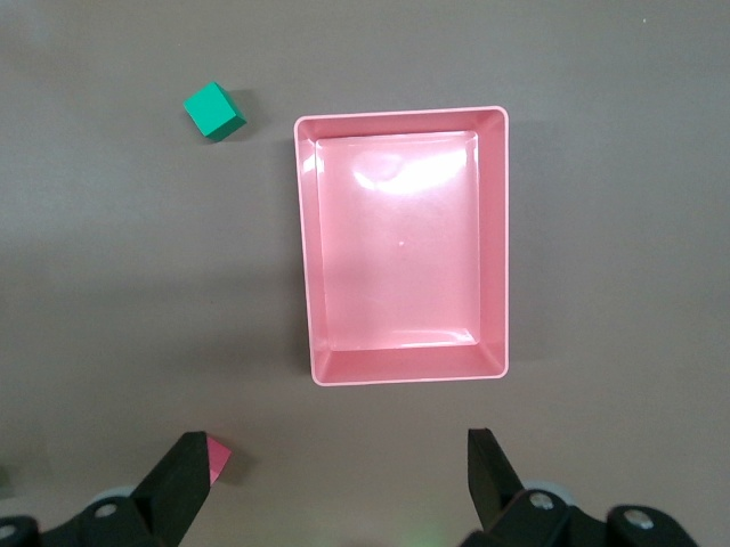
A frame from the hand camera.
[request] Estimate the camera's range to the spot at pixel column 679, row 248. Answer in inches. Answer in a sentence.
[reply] Looking through the camera, the spot at pixel column 679, row 248 is about 24.1 in away.
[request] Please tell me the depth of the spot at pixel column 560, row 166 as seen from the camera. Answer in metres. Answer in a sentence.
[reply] The distance from the camera to the spot at pixel column 560, row 166 is 0.596 m.
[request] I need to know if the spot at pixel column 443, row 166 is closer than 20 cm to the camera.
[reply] Nope.
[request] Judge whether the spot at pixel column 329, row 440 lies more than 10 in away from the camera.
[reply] Yep.
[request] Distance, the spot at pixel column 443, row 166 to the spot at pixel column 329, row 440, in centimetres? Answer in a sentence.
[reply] The spot at pixel column 443, row 166 and the spot at pixel column 329, row 440 are 43.6 cm apart.
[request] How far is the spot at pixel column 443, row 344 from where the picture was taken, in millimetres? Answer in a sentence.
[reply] The camera is separated from the spot at pixel column 443, row 344 by 641 mm.
